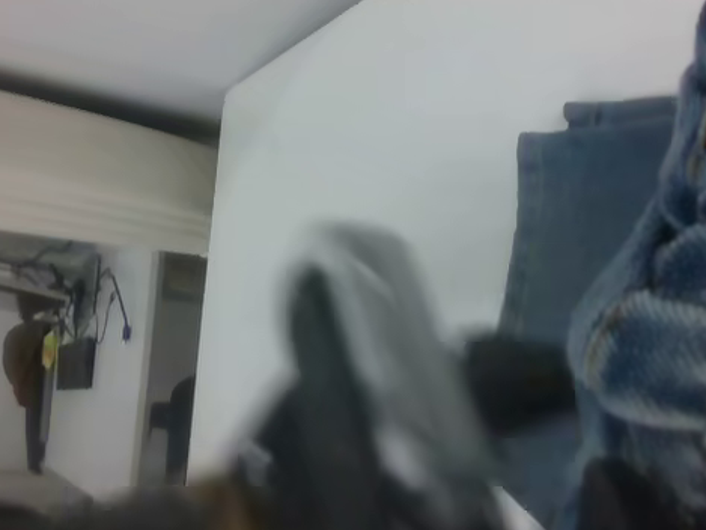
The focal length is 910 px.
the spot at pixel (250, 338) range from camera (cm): 89.3
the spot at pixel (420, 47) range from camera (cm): 65.8
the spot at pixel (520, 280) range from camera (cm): 50.1
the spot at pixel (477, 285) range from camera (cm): 56.0
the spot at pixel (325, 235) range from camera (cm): 76.0
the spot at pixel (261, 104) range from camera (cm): 94.1
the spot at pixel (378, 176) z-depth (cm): 69.2
